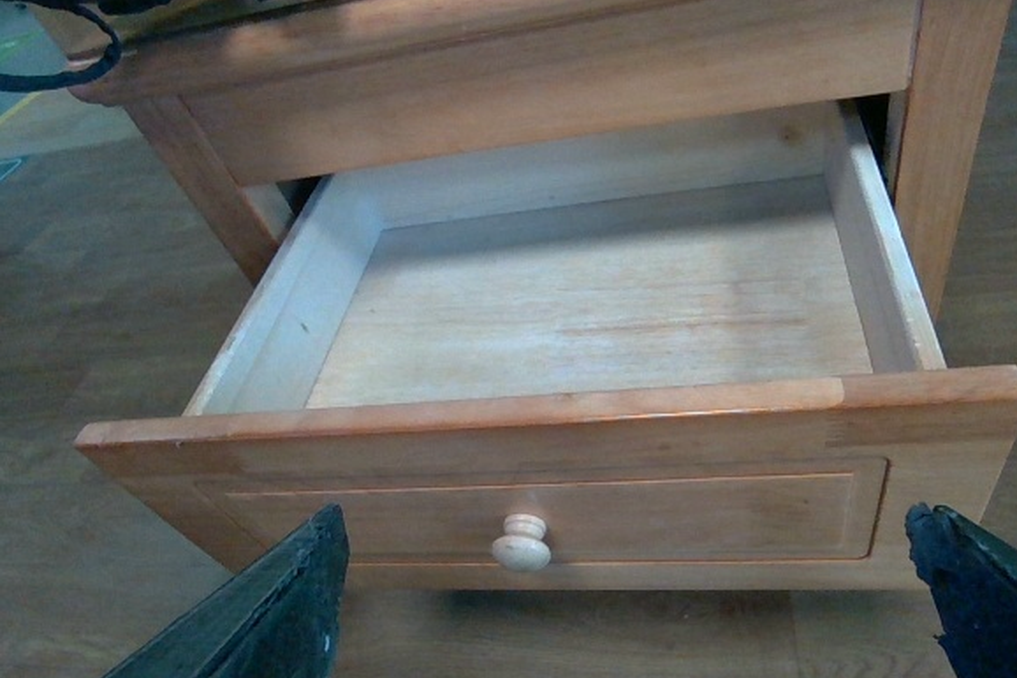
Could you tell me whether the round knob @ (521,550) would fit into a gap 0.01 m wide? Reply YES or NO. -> NO
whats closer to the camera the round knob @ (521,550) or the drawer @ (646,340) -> round knob
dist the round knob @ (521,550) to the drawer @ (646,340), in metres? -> 0.166
